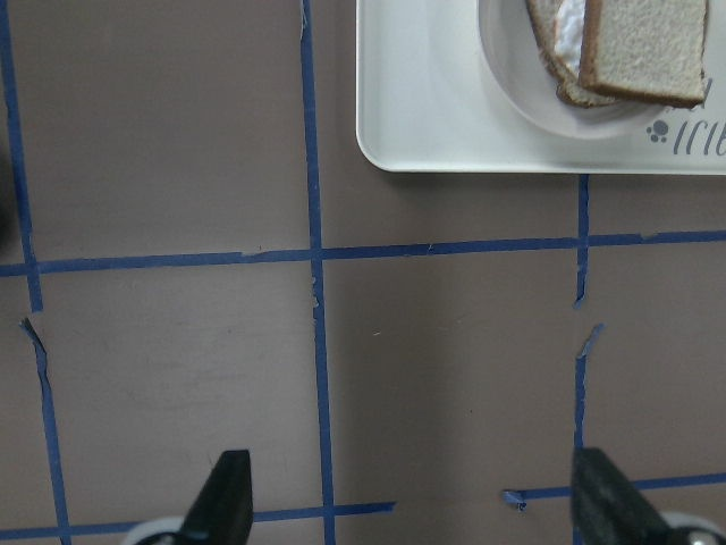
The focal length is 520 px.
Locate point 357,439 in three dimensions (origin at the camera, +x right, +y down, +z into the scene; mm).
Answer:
(-10, 160, 497)

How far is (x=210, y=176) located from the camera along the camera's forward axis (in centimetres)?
47.0

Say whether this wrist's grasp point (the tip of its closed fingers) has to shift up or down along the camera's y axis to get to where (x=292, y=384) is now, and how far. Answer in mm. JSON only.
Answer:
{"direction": "down", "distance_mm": 47}

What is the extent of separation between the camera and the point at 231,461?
0.449 feet

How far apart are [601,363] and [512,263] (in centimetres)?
13.0

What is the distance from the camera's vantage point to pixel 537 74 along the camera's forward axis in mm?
454

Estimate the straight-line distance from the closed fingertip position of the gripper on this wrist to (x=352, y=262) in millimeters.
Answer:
331

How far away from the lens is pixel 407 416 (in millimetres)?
498

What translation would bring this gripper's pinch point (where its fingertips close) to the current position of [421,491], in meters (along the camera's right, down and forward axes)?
(0.040, 0.153, 0.344)

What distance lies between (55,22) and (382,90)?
0.289 metres

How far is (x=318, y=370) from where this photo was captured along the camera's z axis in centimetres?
49.0

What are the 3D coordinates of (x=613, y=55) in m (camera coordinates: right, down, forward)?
(0.179, -0.158, 0.382)

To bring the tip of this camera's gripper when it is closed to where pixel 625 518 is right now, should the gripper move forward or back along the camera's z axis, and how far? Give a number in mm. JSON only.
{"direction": "back", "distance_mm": 45}

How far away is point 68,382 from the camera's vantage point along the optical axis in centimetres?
47.6

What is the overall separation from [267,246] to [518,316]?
24.4 cm

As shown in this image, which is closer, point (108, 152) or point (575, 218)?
point (108, 152)

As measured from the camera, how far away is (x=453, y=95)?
0.477 metres

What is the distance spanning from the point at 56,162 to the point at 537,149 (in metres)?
0.433

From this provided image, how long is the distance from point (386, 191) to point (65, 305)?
1.008ft

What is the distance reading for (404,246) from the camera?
484mm

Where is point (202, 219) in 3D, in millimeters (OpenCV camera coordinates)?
(-149, -47, 473)

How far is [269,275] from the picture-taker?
48.0cm

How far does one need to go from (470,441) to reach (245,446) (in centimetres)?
21.3

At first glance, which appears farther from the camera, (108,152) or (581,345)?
(581,345)
